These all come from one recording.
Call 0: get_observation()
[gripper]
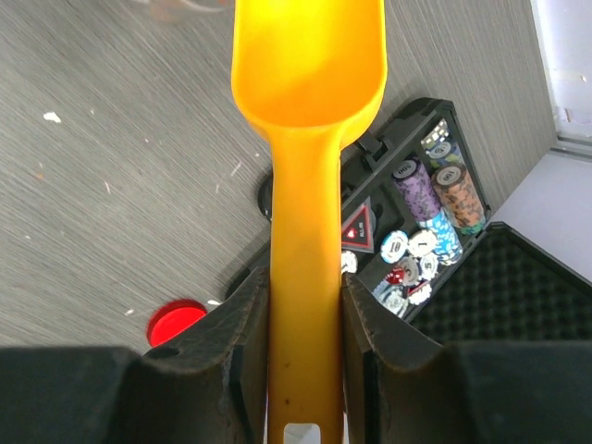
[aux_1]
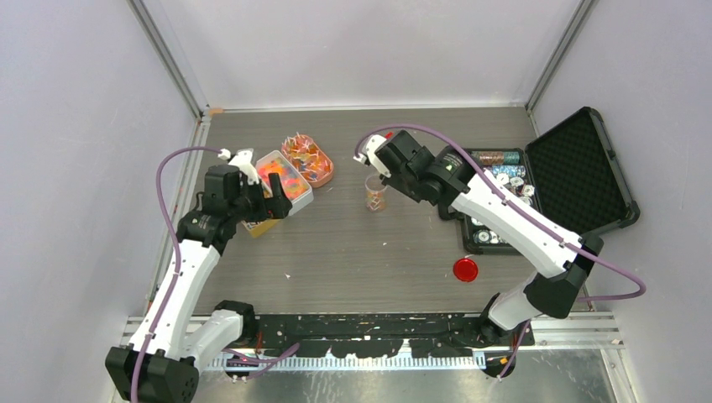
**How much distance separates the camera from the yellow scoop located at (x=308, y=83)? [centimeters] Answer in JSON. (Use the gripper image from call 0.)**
{"value_cm": 13.4}

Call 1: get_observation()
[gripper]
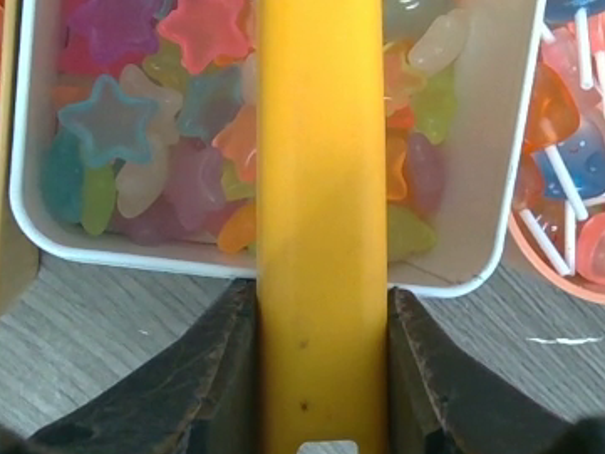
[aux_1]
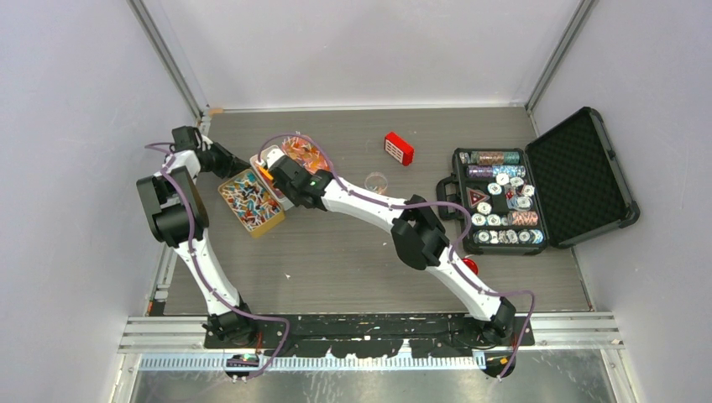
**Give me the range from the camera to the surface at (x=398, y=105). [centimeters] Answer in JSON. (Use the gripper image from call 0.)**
{"value_cm": 46.5}

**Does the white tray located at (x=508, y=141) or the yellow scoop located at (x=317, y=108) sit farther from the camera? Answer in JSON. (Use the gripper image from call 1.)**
{"value": "white tray"}

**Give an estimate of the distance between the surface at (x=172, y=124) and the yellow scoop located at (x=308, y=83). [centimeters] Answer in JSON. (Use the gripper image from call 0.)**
{"value_cm": 24.5}

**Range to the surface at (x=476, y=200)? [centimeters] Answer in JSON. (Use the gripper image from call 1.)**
{"value_cm": 16.2}

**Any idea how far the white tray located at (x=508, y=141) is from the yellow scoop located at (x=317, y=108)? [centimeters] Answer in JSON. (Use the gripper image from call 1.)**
{"value_cm": 4.7}

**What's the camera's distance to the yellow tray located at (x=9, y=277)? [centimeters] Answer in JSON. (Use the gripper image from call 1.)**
{"value_cm": 15.5}

